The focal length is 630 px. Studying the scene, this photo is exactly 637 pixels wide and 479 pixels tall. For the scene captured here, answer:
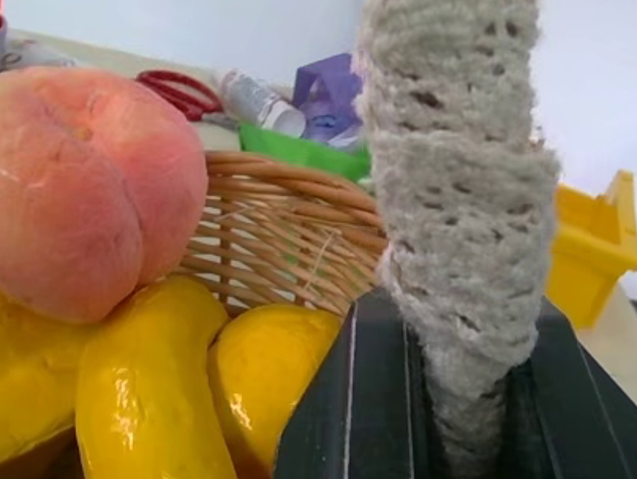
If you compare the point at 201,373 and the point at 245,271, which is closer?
the point at 201,373

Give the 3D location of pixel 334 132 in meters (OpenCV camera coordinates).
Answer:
(0.013, -0.085, 0.501)

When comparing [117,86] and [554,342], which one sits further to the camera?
[117,86]

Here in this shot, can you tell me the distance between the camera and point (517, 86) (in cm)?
6.2

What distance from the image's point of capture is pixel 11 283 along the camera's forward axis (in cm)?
17.3

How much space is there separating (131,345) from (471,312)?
130 millimetres

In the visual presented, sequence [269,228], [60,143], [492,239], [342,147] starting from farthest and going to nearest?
[342,147] → [269,228] → [60,143] → [492,239]

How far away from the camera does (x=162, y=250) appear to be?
0.19 metres

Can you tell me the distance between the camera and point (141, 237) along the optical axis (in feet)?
0.61

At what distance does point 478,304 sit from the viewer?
0.203 ft

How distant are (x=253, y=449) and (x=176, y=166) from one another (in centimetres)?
8.6

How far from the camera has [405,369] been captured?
6.4 centimetres

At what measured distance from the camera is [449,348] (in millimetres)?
64

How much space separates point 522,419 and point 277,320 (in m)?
0.14

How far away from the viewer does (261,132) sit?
0.50m

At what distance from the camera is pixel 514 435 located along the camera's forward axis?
6.1 cm

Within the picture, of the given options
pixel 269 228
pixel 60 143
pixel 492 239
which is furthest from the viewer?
pixel 269 228

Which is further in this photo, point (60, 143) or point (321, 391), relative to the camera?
point (60, 143)

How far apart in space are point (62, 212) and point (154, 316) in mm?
37

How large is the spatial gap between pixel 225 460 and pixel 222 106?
0.48 meters

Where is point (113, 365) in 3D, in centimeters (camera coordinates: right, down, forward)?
(-5.4, 3.3, 16.7)

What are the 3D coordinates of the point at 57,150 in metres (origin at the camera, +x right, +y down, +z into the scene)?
(-0.067, -0.023, 0.170)
